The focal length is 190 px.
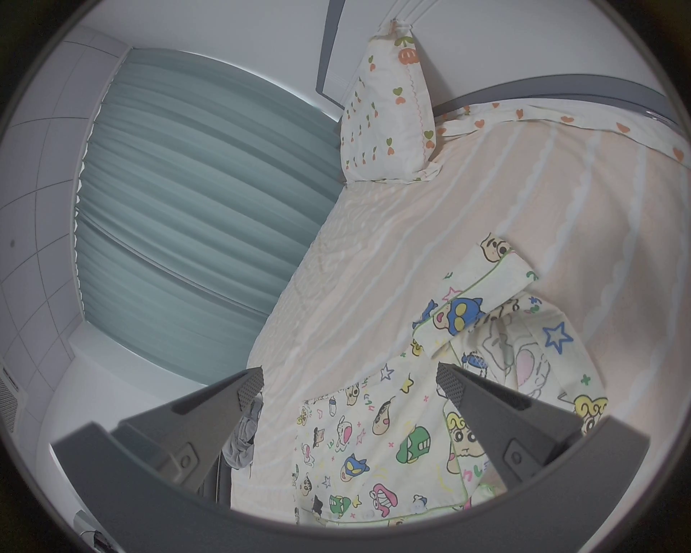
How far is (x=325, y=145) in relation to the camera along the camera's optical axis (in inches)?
46.40

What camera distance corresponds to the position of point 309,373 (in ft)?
1.439

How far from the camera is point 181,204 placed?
1067mm

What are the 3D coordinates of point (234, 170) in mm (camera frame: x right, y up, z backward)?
(-778, 751, -1082)

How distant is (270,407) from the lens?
1.887 feet

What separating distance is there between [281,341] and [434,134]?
0.916 metres

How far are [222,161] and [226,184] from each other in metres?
0.168

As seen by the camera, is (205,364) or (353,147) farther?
(205,364)

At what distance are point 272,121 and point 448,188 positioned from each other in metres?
1.344

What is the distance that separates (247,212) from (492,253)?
57.15 inches

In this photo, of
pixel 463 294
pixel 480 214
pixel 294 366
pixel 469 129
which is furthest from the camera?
pixel 294 366

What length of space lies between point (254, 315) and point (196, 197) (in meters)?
1.113

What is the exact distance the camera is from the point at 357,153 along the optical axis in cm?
62.7

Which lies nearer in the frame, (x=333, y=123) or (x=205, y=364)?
(x=333, y=123)

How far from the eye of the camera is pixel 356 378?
0.297m

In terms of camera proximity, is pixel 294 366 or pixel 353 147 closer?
pixel 294 366

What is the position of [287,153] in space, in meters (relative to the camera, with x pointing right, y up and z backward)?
(-0.406, 0.873, -1.137)

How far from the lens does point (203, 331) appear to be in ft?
5.124

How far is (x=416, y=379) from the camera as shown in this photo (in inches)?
7.49

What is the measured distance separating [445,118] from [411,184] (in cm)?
28.3

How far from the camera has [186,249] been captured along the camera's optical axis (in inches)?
48.02

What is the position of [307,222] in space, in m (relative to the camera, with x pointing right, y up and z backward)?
(-0.287, 0.416, -1.376)

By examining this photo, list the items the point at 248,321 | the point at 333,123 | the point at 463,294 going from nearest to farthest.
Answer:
the point at 463,294 → the point at 333,123 → the point at 248,321
